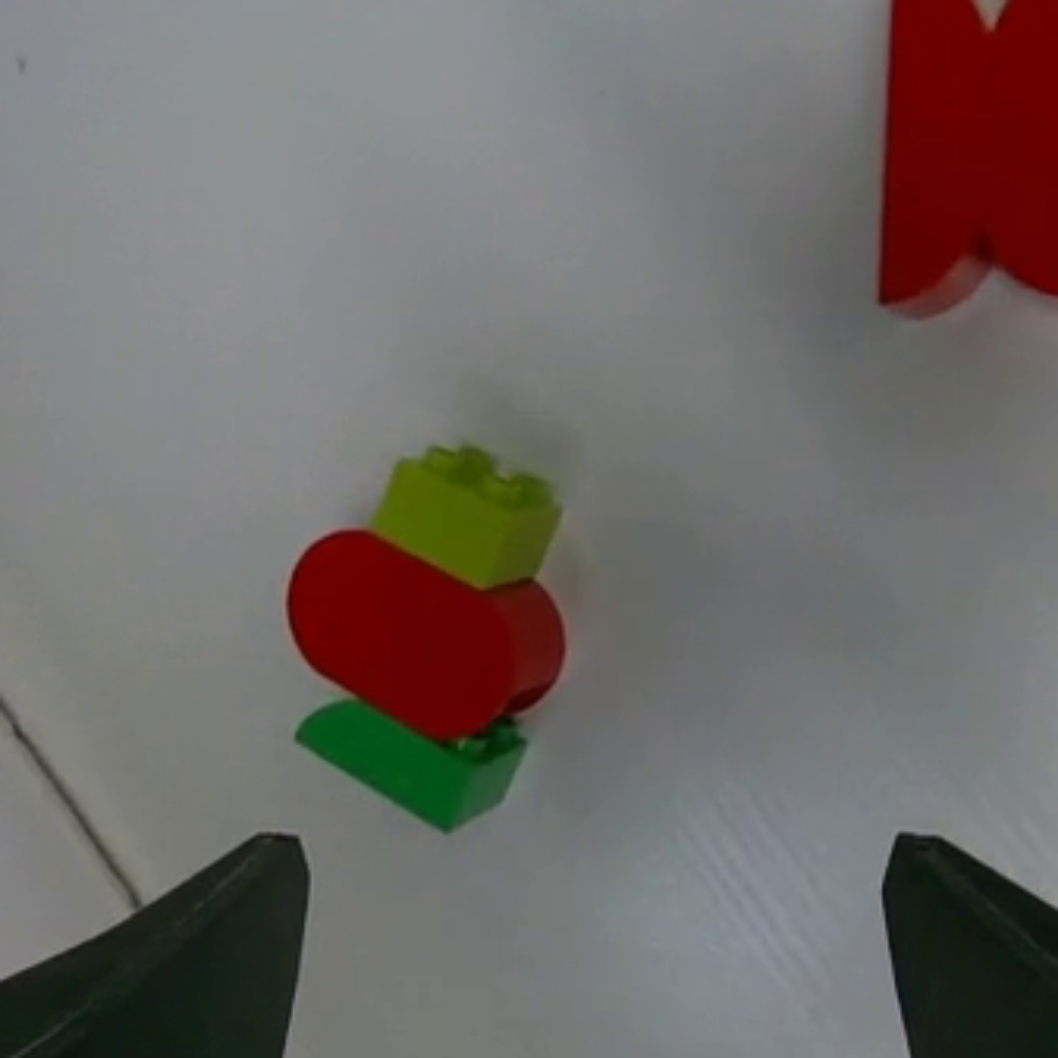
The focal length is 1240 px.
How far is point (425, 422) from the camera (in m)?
0.314
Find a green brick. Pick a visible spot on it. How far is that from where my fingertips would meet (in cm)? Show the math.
Where the fingertips would meet: at (592, 861), depth ≈ 14.9 cm
Green brick: at (456, 510), depth ≈ 28.4 cm
Ahead = object depth − fingertip depth = 28.4 − 14.9 = 13.5 cm
Right of the fingertips ≈ -3.4 cm
Down from the fingertips ≈ -6.1 cm
Distance = √(ahead² + right² + down²) = √(13.5² + (-3.4)² + (-6.1)²) = 15.2 cm
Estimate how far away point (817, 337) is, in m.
0.278
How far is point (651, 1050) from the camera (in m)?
0.322
